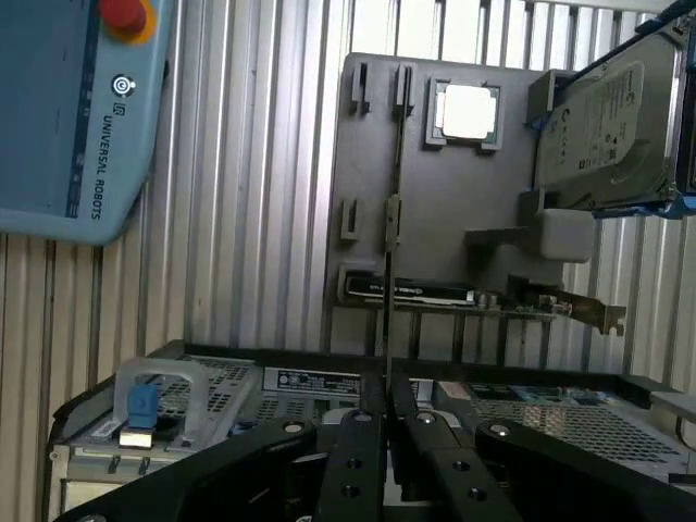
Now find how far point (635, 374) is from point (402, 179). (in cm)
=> 27.9
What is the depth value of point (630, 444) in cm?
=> 26.3
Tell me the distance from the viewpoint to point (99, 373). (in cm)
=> 36.5
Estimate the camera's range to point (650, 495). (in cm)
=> 7.6
